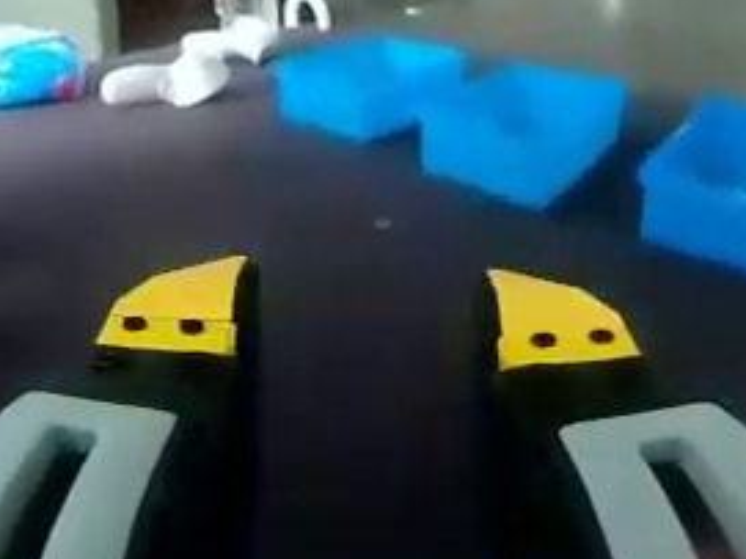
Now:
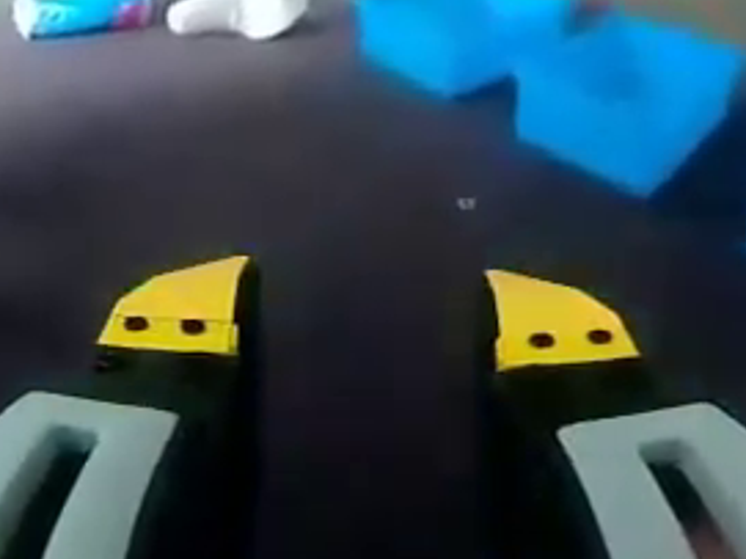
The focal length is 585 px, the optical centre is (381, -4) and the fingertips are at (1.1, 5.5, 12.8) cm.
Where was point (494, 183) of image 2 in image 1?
[406, 207]
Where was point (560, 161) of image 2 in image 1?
[463, 185]
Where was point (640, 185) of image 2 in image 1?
[536, 199]
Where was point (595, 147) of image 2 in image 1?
[494, 171]
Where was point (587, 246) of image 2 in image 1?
[495, 251]
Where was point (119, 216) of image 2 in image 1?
[76, 259]
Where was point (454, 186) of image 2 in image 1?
[372, 212]
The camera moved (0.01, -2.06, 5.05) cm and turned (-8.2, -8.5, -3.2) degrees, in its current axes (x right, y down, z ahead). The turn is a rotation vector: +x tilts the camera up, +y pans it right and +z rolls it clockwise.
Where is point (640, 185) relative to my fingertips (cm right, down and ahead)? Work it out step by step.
In image 1: (536, 199)
Lens distortion: too large to triangulate
Depth ≈ 30.9 cm
Right of the camera ≈ 15.3 cm
Down from the camera ≈ 11.2 cm
Offset = (right, down, depth) - fingertips = (15.3, 11.2, 30.9) - (1.1, 5.5, 12.8) = (14.2, 5.7, 18.1) cm
Is that point where the fingertips would close? no
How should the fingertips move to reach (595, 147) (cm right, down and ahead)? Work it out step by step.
In image 1: (494, 171)
Lens distortion: large, but it has little effect on this depth
Corrected for the turn = (494, 171) rotated by (8.2, 8.5, 3.2) degrees = (574, 96)
Disparity in y = 96 - 147 = -51 px
Pixels from centre = 96 - (-4) = 100 px
Depth = (focal length × move down - pixels from centre × move ahead) / disparity = (585 × (-2.06) - 100 × 5.05) / (-51) = (-1205.1 - 505) / (-51) = -1710.1 / (-51) = 33.5 cm
Right of the camera ≈ 13.2 cm
Down from the camera ≈ 9.3 cm
Offset = (right, down, depth) - fingertips = (13.2, 9.3, 33.5) - (1.1, 5.5, 12.8) = (12.1, 3.8, 20.7) cm
Is that point where the fingertips would close? no
